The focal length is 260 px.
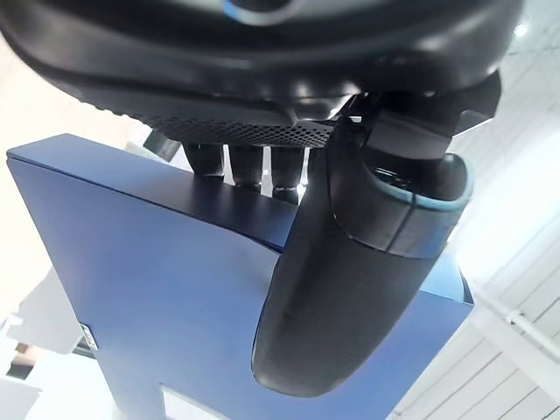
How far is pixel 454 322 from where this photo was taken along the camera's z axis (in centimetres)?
9.5

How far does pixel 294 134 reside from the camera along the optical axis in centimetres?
8.6

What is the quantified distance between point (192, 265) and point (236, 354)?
0.212 ft

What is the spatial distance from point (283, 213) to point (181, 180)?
48 millimetres

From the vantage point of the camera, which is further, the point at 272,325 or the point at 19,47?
the point at 272,325

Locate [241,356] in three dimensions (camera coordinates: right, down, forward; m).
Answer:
(-0.027, 0.073, 0.144)

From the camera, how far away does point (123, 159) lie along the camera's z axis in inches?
4.67

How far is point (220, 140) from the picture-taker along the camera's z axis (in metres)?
0.09

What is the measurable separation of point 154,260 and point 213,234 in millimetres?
40

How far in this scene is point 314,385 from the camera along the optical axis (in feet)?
0.26

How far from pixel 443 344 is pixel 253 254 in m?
0.08

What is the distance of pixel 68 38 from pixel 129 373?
0.796 feet

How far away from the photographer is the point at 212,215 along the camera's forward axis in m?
0.10

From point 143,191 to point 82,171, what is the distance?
0.093 ft

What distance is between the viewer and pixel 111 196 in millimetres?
107

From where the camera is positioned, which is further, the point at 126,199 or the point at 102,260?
the point at 102,260

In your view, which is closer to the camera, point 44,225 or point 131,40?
point 131,40

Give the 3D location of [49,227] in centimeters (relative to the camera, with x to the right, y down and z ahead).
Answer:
(-11.8, 0.2, 12.7)

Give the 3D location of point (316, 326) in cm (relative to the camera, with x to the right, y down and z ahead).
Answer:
(0.6, 2.6, 6.6)

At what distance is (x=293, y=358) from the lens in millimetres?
74

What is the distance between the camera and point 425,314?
95mm

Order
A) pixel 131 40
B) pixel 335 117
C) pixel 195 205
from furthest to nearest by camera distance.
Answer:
pixel 195 205 > pixel 335 117 > pixel 131 40

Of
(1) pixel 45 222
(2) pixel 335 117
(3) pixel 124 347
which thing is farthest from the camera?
(3) pixel 124 347
